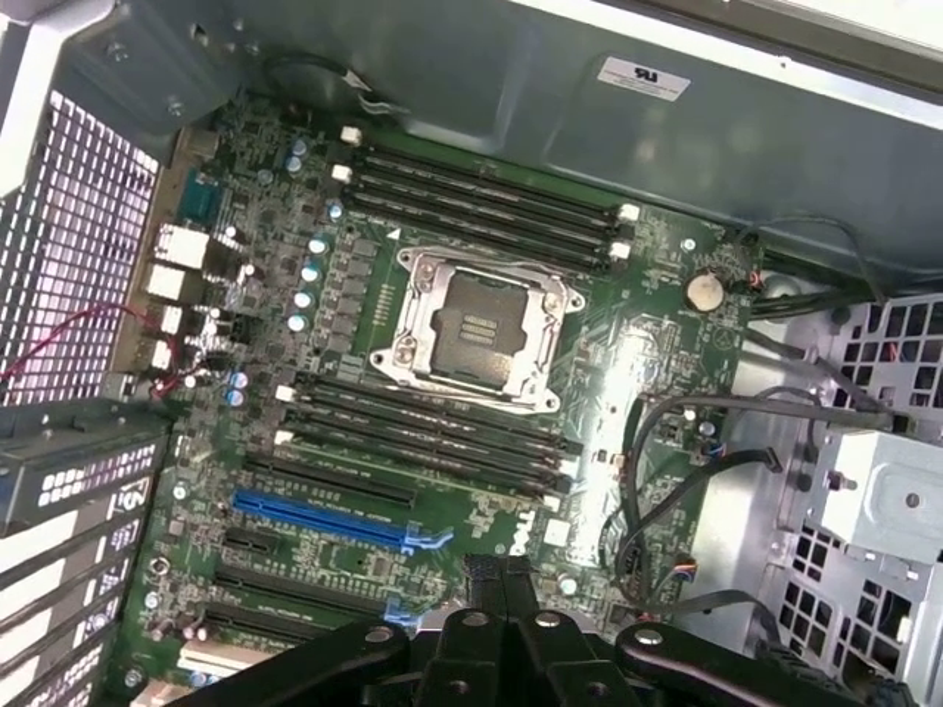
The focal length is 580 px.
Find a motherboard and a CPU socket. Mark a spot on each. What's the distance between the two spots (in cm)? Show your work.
Motherboard: at (428, 332), depth ≈ 30.3 cm
CPU socket: at (479, 324), depth ≈ 30.8 cm
Offset across the image ≈ 2.7 cm
Depth offset = 30.8 - 30.3 = 0.5 cm
Total distance = sqrt(offset across the image^2 + depth offset^2) = sqrt(2.7^2 + 0.5^2) = 2.7 cm
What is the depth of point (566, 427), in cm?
31.3
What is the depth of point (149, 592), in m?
0.30
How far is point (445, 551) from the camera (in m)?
0.31
